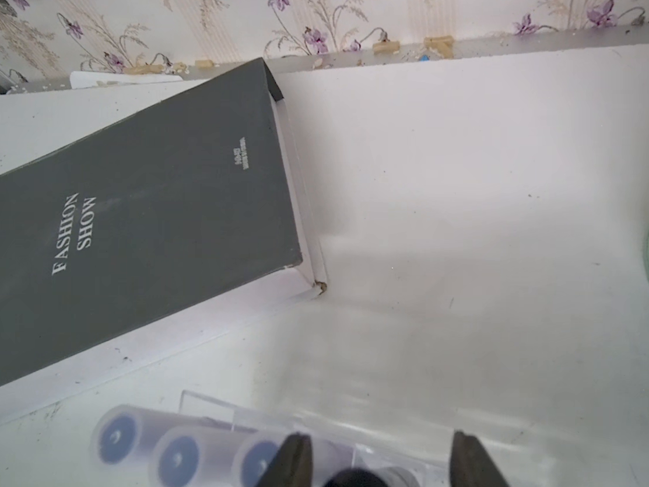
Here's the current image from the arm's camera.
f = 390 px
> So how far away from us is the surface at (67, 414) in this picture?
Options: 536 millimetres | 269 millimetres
269 millimetres
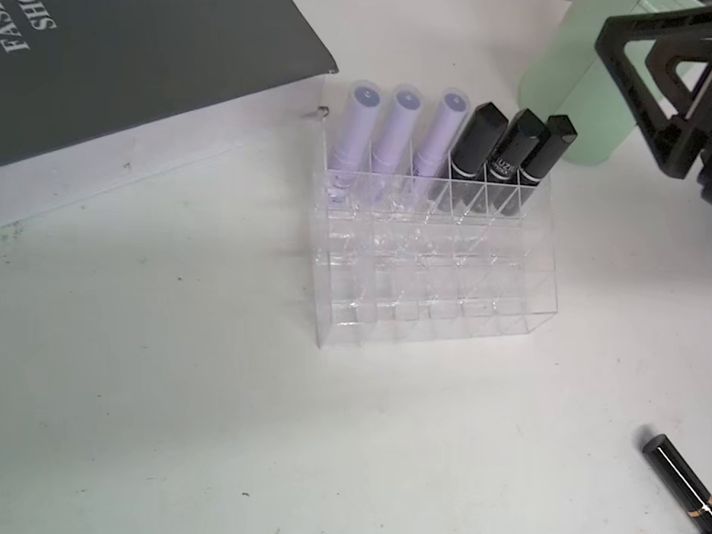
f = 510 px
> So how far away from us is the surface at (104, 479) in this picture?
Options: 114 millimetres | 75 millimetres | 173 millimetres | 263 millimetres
263 millimetres
